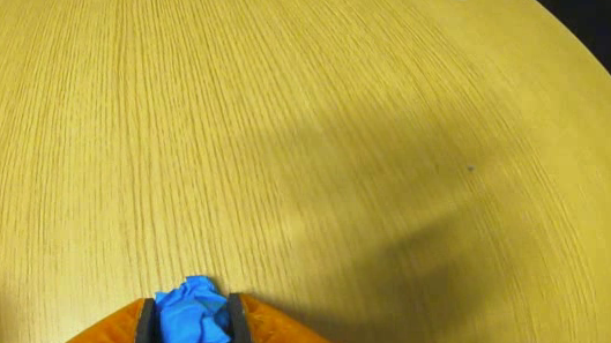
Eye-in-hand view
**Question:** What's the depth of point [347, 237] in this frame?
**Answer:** 16.4 cm.

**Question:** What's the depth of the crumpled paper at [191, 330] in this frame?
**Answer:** 11.5 cm.

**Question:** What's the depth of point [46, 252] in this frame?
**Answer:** 13.9 cm.

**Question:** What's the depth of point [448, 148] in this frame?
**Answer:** 19.8 cm.

